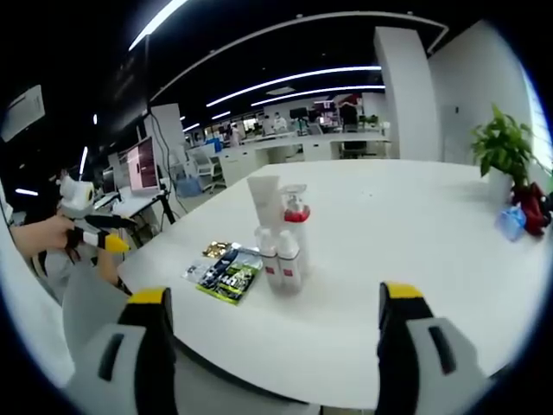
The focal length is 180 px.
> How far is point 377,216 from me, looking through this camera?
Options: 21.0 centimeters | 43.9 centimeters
43.9 centimeters
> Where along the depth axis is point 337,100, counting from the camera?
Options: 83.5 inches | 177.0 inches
177.0 inches
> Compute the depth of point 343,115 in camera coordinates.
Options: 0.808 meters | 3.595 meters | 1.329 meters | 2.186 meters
3.595 meters
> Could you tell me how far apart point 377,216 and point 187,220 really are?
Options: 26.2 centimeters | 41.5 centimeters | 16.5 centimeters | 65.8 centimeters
65.8 centimeters
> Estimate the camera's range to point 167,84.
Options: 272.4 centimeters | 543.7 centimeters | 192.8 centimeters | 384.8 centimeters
272.4 centimeters
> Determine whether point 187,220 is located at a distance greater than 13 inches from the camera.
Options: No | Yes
Yes
